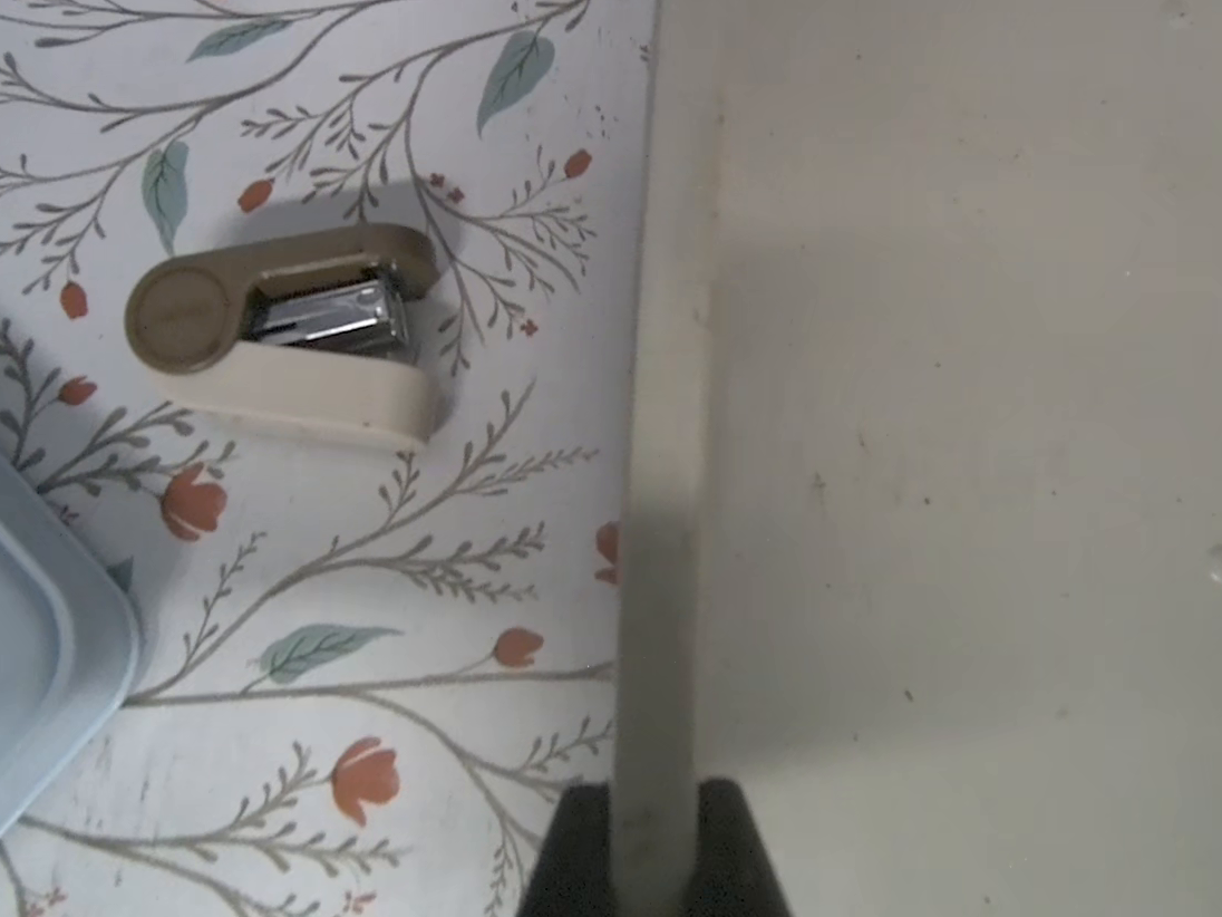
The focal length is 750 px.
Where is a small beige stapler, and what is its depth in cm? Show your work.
Pixel: (265, 328)
Edges: (282, 238), (282, 427)
Apparent size = 427 - 238 = 189 px
Real size ≈ 4.1 cm
Depth = focal length × real size / apparent size = 750 × 4.1 / 189 = 16.3 cm
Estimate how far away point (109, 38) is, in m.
0.215
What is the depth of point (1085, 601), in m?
0.129
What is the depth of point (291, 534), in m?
0.181
